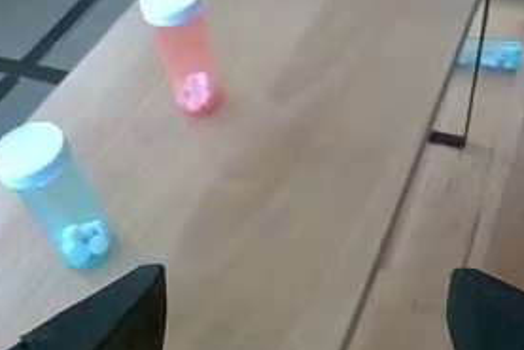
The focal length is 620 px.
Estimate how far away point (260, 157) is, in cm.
27.6
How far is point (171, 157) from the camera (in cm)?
28.4
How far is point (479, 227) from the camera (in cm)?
41.1
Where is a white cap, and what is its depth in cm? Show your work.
Location: (173, 4)
Edges: (140, 2), (201, 2)
Size in the image = 201 − 140 = 61 px
Actual size ≈ 2.7 cm
Depth = focal length × actual size ÷ size in the image = 620 × 2.7 ÷ 61 = 27.4 cm
